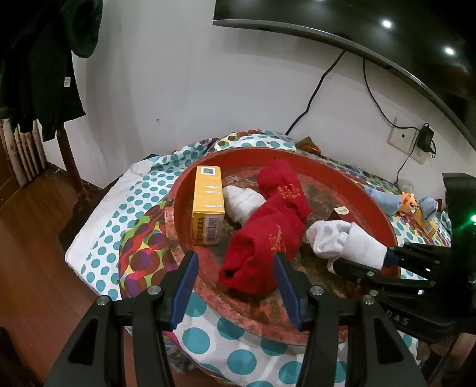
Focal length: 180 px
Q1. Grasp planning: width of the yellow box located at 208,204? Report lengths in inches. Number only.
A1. 1.2

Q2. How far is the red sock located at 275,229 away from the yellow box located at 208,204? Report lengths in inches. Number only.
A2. 2.6

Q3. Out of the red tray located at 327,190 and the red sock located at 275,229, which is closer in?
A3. red sock

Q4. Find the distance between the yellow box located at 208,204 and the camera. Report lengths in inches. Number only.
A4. 6.9

